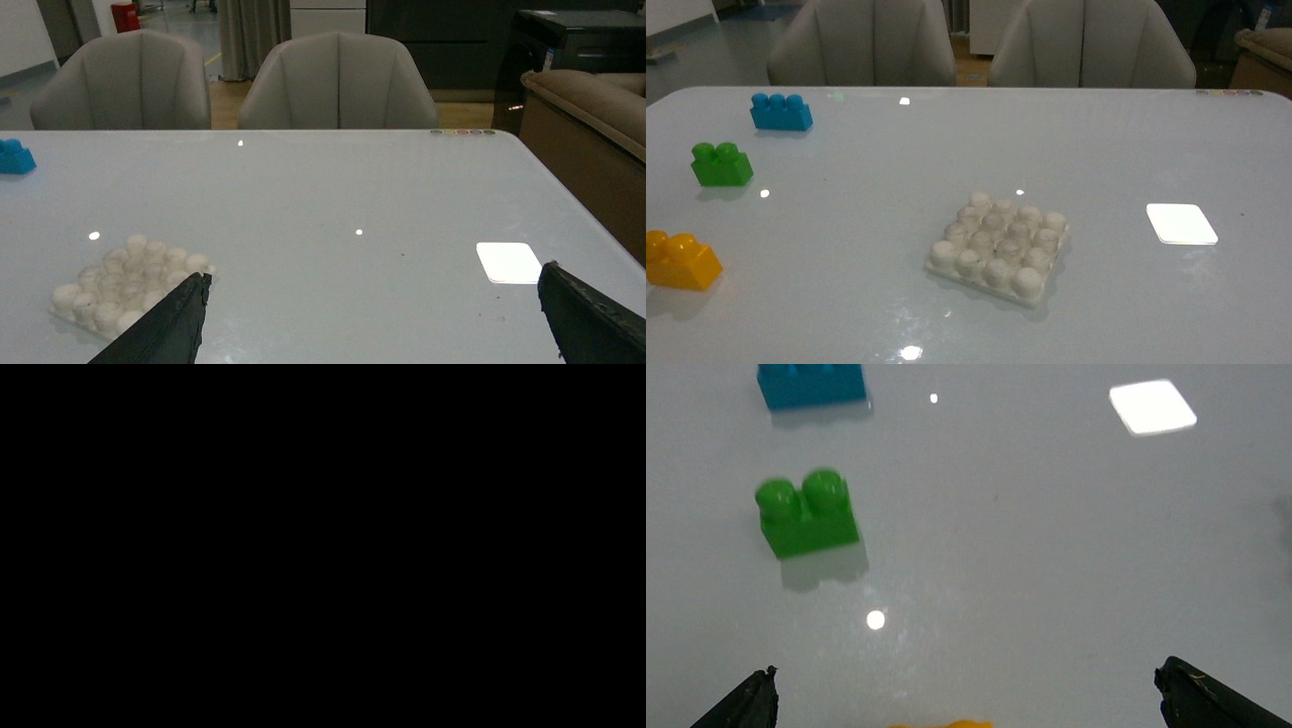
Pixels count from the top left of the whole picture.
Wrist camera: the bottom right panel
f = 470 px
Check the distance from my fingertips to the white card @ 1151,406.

about 41.5 centimeters

